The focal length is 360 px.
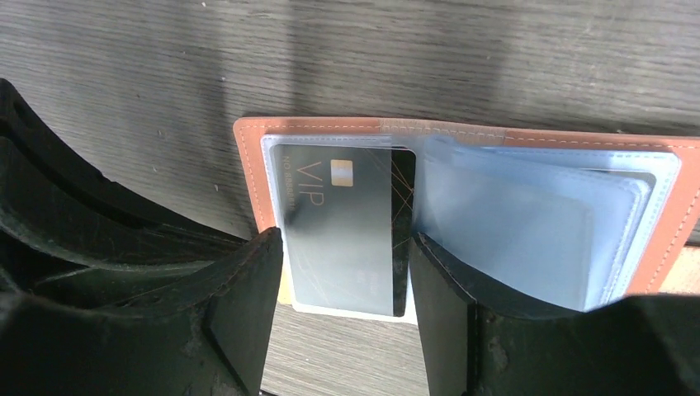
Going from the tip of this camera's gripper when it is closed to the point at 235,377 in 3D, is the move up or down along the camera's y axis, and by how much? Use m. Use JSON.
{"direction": "down", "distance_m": 0.028}

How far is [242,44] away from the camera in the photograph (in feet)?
0.429

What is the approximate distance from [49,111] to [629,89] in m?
0.244

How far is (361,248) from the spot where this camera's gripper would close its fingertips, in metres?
0.008

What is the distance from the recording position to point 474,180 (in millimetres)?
124

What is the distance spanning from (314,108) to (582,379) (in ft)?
0.383

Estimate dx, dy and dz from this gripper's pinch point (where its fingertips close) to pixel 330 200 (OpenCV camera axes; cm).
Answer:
(-0.6, -1.7, -0.6)

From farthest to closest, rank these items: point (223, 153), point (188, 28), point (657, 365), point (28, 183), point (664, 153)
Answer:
point (223, 153), point (188, 28), point (664, 153), point (28, 183), point (657, 365)

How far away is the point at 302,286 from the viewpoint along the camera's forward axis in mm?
172

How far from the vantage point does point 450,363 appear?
8.8 cm

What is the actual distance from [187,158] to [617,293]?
18.7cm

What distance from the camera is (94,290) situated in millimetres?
124

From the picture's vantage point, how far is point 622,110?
4.27 inches

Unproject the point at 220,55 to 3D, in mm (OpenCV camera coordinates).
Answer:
(-50, -55, 135)

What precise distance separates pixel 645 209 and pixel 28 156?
18.4 centimetres

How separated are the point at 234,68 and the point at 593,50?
120 mm

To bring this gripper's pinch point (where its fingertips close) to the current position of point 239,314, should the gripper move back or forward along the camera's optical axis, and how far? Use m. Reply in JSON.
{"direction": "back", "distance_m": 0.056}

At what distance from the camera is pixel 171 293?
81 mm

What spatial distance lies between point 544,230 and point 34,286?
6.29 inches

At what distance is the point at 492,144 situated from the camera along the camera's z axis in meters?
0.121

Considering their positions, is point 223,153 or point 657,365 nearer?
point 657,365

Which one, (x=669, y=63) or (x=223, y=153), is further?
(x=223, y=153)

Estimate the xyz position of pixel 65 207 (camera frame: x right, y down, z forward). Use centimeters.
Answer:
(-8.0, 0.2, 9.8)

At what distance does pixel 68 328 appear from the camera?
4.1 centimetres

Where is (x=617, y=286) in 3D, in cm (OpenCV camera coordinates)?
(9.8, 3.2, 13.0)

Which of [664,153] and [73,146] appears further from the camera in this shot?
[73,146]

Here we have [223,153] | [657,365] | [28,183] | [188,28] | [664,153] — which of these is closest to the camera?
[657,365]
